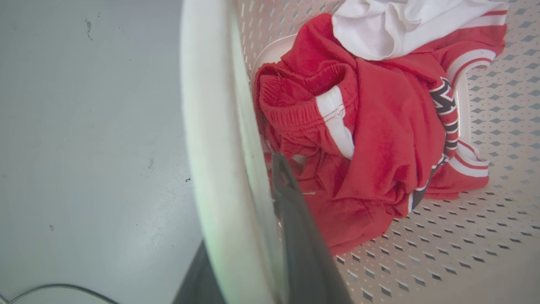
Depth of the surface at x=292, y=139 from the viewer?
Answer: Looks like 161 mm.
